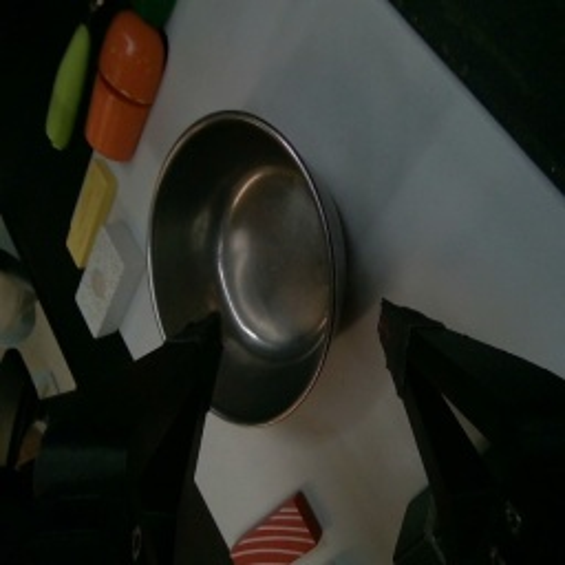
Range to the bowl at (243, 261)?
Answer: 21.4cm
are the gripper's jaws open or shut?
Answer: they're open, with a wide gap between the tips.
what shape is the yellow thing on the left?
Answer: a flat rectangular block
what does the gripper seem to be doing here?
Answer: it seems to be reaching in to grab the metal bowl by its rim.
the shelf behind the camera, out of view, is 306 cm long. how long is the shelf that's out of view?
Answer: 306 cm
